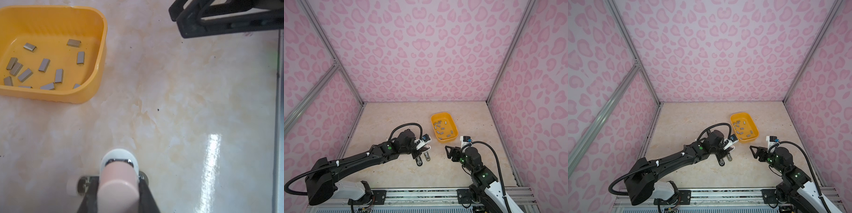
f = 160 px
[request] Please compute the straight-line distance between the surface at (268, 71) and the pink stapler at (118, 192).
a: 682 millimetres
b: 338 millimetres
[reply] b
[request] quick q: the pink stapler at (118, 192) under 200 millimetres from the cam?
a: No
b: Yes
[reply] b
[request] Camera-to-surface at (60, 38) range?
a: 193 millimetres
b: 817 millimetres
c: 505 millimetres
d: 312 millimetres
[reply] d
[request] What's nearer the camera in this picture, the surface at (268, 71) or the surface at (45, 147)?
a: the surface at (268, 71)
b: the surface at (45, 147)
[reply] b
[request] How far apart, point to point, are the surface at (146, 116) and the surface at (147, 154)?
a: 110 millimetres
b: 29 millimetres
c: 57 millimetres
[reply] c
